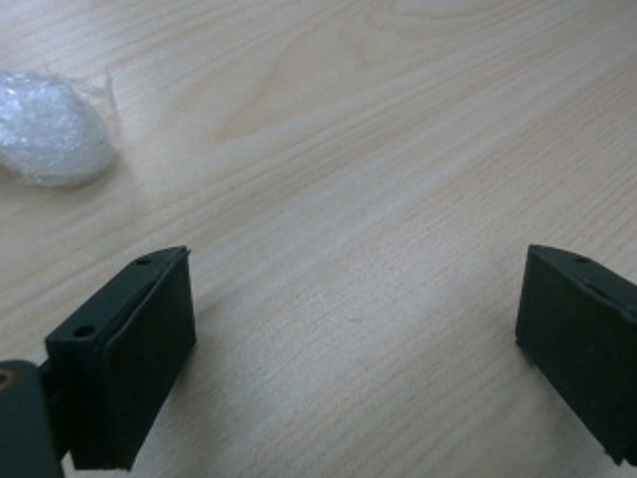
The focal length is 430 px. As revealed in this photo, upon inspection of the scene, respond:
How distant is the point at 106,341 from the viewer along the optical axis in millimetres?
61

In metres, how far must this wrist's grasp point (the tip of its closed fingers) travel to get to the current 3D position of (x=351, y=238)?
0.009

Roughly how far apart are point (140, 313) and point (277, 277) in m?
0.05

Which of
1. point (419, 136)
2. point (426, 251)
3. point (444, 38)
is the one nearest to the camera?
point (426, 251)

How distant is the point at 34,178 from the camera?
11.7 centimetres

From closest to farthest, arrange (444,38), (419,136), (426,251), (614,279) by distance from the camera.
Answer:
1. (614,279)
2. (426,251)
3. (419,136)
4. (444,38)

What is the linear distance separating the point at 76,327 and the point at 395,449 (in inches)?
2.68

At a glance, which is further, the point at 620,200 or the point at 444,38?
the point at 444,38

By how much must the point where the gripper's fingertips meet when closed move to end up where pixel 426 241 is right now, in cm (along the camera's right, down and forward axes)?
(1.9, -0.7, 0.4)

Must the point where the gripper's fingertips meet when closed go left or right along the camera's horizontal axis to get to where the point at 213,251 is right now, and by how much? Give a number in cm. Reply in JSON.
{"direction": "left", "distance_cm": 3.9}

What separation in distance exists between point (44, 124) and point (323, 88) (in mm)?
83

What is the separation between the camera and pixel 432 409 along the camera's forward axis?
0.10m

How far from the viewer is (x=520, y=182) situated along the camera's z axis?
0.13 m

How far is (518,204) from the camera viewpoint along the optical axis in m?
0.12

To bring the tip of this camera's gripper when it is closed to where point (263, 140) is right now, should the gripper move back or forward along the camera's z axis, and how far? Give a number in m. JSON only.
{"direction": "forward", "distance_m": 0.022}

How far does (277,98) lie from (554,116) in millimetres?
91

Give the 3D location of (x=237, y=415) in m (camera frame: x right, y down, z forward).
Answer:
(-0.018, 0.039, 0.096)

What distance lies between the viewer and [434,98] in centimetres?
14.4

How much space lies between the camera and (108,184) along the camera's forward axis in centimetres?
12.7

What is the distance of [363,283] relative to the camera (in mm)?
111

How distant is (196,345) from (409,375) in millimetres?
51

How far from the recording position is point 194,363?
10.1cm

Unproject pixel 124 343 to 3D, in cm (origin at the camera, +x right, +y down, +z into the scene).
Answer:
(-2.9, 1.5, 6.4)

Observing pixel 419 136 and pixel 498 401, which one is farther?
pixel 419 136

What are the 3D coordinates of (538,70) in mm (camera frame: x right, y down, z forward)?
(78, -60, 152)

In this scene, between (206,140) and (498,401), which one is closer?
(498,401)

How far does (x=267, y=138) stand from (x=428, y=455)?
3.83 inches
